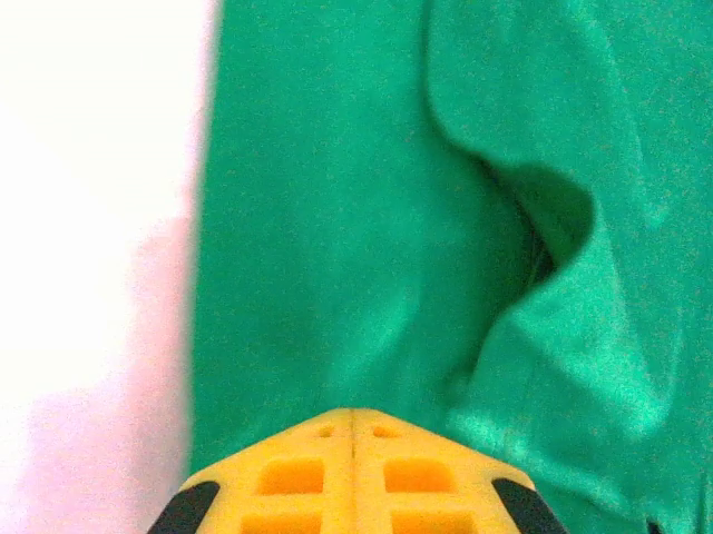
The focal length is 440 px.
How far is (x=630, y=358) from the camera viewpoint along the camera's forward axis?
0.462ft

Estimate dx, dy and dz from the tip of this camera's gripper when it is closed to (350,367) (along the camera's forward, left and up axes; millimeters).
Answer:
(17, 1, 10)

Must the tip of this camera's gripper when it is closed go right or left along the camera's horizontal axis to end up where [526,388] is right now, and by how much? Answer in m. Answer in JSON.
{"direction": "right", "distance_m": 0.049}

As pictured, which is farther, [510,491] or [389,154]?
[389,154]

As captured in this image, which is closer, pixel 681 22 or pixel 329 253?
pixel 329 253

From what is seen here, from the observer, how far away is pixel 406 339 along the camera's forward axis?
11.5 centimetres

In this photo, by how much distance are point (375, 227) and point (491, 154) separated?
4.2cm

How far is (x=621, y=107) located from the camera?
14.5 cm

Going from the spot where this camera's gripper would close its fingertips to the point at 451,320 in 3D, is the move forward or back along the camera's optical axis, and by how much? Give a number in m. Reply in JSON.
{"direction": "forward", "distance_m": 0.028}

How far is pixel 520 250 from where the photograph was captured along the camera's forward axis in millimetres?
131

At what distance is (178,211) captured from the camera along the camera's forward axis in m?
0.09

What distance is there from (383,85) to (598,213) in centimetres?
8.1

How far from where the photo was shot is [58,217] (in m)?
0.08

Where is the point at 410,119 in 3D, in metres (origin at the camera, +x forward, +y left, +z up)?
(0.119, -0.016, 0.041)

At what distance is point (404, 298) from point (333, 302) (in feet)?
0.07

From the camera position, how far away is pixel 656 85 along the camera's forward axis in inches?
6.03

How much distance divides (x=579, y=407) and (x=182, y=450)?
10.7cm

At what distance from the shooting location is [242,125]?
0.336ft

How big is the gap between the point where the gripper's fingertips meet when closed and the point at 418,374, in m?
0.03

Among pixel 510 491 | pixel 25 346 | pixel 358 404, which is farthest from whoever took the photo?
pixel 358 404

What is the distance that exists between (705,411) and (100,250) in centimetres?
19.2

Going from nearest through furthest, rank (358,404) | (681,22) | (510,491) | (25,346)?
1. (510,491)
2. (25,346)
3. (358,404)
4. (681,22)

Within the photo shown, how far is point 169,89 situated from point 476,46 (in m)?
0.09

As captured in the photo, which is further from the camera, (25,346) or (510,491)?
(25,346)

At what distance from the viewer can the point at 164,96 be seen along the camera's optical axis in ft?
0.30

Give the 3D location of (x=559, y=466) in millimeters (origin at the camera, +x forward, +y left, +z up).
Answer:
(125, -61, -57)

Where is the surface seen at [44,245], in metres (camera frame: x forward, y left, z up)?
(0.083, 0.059, 0.004)
